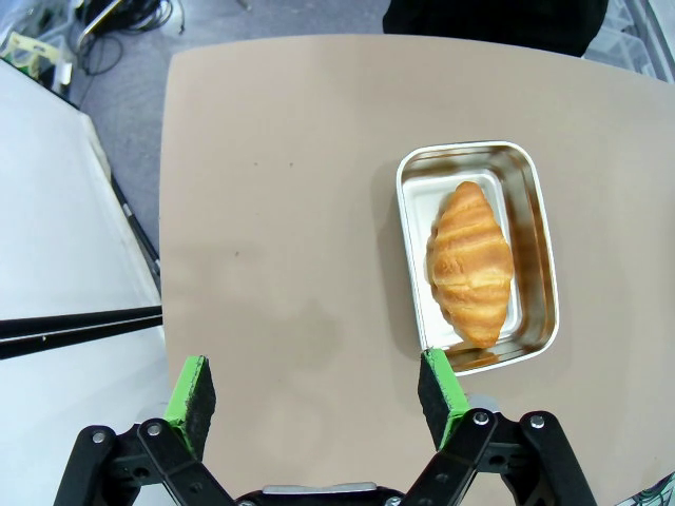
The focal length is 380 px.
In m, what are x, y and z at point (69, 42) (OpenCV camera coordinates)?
(-1.080, -0.907, 1.140)

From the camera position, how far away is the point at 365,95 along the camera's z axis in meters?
0.35

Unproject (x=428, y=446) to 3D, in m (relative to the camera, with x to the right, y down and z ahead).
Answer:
(0.098, 0.183, 0.341)

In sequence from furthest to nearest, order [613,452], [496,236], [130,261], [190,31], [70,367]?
[190,31] → [130,261] → [70,367] → [613,452] → [496,236]

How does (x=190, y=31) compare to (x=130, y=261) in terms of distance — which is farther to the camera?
(x=190, y=31)

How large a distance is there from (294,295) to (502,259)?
183 millimetres

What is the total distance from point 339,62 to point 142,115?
1201mm

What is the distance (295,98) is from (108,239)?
97.5 cm

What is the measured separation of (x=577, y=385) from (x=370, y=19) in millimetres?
1386

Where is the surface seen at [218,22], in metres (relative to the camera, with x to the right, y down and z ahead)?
(-0.432, -0.932, 1.253)

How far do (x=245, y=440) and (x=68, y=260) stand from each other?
0.76m

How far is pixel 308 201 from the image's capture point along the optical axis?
34.6cm

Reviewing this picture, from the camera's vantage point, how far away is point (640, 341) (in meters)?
0.34

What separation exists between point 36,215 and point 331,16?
1201mm

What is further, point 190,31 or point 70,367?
point 190,31

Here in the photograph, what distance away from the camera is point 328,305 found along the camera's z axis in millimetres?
343

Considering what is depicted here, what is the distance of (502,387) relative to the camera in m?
0.34

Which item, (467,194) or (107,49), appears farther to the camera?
(107,49)

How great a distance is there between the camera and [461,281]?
0.30 m

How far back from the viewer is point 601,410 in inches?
13.39

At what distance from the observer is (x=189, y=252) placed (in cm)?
34.4

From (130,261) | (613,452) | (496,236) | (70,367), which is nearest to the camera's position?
(496,236)

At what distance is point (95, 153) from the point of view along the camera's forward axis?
1.21 m
